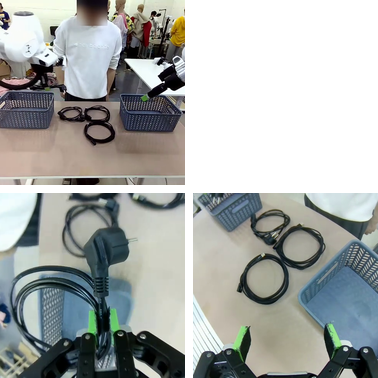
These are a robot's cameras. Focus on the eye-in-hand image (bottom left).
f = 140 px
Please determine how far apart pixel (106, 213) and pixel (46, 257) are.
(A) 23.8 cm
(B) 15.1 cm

A

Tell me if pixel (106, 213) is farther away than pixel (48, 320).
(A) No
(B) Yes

A

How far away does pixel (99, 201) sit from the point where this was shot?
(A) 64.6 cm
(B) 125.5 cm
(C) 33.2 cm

C

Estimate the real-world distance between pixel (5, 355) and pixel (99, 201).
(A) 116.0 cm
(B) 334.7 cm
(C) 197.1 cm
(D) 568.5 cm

B

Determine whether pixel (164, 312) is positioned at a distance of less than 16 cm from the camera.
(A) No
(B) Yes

A

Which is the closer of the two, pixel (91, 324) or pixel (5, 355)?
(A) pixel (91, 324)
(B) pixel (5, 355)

A

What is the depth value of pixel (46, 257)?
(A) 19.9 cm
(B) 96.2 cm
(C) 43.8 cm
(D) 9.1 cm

C

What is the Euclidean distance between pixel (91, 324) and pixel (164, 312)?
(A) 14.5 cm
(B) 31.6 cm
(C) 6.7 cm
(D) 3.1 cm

B

